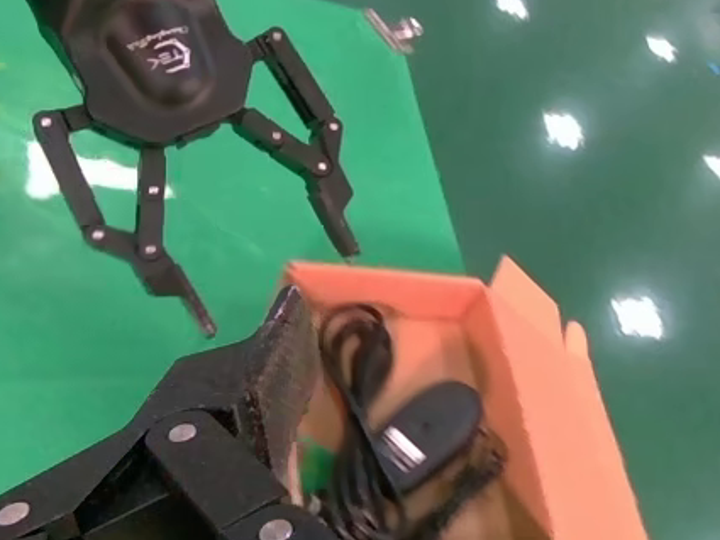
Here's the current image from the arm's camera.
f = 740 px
the spot at pixel [385, 356] observed depth: 0.615 m
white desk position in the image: not in view
the spot at pixel [488, 451] z-depth: 0.608 m
